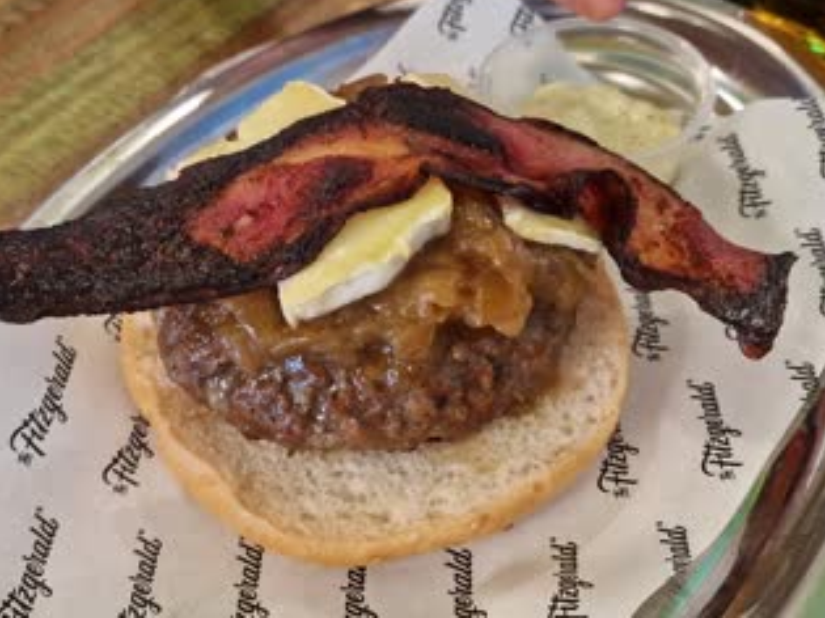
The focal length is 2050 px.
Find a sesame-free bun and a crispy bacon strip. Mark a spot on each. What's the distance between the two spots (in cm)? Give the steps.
Sesame-free bun: pixel (388, 483), depth ≈ 47.7 cm
Crispy bacon strip: pixel (347, 179), depth ≈ 46.1 cm
Offset in the image plane ≈ 7.0 cm
Depth offset = 47.7 - 46.1 = 1.6 cm
Total distance = √(offset in the image plane² + depth offset²) = √(7.0² + 1.6²) = 7.2 cm
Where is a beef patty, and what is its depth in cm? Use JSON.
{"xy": [391, 346], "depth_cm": 46.4}
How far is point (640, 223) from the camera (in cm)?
46.6
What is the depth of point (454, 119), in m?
0.477
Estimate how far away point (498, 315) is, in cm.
46.2
